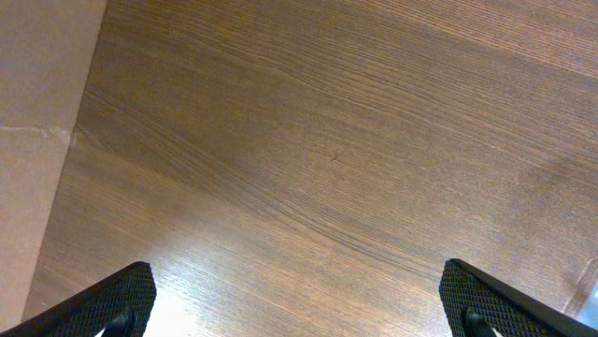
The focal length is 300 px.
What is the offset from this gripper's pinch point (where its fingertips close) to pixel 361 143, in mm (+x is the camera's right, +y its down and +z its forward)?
(72, -64, 264)

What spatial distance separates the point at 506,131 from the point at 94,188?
0.529 m

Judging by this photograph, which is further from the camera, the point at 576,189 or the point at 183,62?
the point at 183,62

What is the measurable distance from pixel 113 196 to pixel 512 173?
50.2 cm

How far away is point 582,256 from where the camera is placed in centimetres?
32.5

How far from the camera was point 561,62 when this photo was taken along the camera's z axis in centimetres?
32.1

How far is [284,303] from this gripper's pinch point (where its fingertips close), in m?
0.319

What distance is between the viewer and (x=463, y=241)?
0.345 metres

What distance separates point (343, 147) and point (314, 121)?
4.7 centimetres

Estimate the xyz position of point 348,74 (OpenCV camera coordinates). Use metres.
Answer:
(0.057, -0.112, 0.358)

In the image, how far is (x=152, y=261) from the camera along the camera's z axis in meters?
0.412

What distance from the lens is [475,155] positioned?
33.9 cm

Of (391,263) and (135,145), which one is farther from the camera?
(135,145)

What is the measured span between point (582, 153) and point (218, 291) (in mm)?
453

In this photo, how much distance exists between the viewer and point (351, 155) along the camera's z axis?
36.1 centimetres

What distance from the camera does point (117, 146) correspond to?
1.356 feet

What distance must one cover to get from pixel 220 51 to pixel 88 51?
0.190m

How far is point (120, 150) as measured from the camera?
1.354ft

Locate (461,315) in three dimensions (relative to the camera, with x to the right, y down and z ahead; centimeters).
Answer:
(4.5, 4.1, 8.5)

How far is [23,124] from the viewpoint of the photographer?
0.368 m

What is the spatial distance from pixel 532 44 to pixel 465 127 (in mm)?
110

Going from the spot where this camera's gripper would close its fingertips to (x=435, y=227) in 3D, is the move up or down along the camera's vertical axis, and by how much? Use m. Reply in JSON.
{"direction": "down", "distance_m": 0.034}

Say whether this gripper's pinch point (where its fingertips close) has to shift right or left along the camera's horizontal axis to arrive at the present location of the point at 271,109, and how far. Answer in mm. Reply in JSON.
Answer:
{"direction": "left", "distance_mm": 35}

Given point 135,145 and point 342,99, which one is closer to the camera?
point 342,99

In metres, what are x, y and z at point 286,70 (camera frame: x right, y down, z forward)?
(-0.017, -0.120, 0.370)
